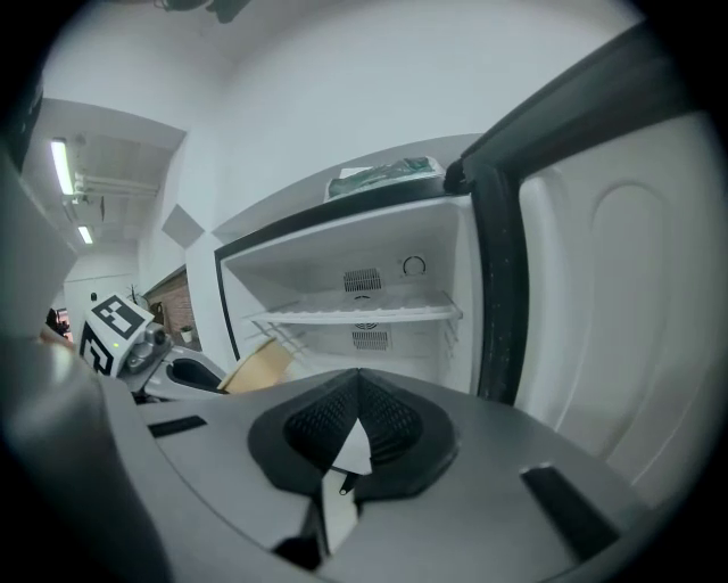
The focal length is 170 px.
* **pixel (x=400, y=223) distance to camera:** 17.8 centimeters.
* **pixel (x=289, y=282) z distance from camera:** 41.2 centimeters.
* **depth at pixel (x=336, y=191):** 23.0 centimeters.
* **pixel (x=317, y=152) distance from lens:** 44.5 centimeters.
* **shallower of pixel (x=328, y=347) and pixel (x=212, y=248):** Pixel (x=328, y=347).
